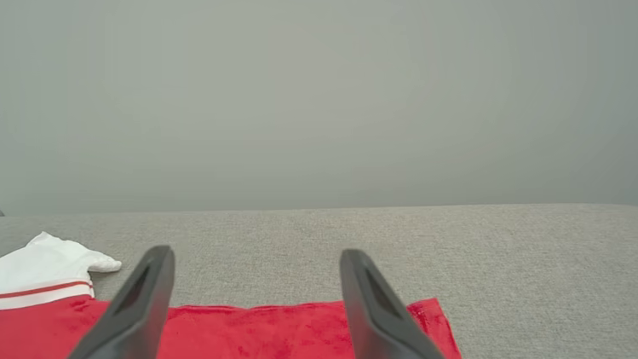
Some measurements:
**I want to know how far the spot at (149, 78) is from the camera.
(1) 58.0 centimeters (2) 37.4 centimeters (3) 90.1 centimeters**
1

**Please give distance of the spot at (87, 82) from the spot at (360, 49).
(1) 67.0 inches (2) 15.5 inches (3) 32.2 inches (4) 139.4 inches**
2

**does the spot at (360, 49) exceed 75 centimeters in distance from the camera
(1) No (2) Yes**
1

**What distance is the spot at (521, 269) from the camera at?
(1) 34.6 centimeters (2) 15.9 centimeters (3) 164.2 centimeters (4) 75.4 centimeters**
1

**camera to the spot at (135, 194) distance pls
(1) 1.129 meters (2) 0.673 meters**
2

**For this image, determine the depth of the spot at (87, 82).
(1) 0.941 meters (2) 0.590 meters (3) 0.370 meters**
2

